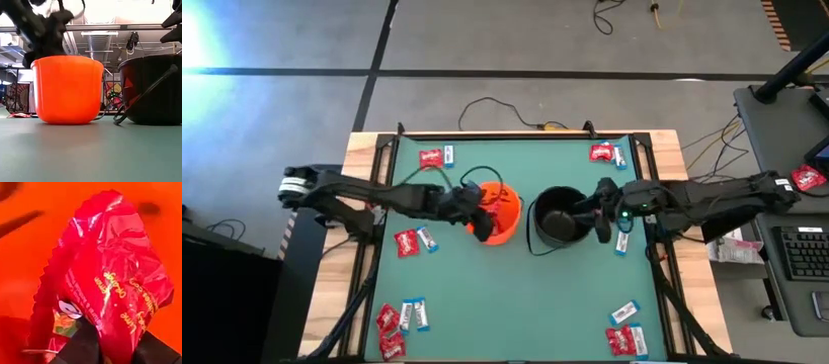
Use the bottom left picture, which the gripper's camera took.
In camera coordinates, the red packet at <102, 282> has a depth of 9.0cm.
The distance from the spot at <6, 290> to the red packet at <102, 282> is 10.9cm.
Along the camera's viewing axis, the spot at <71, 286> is 9.4cm out.
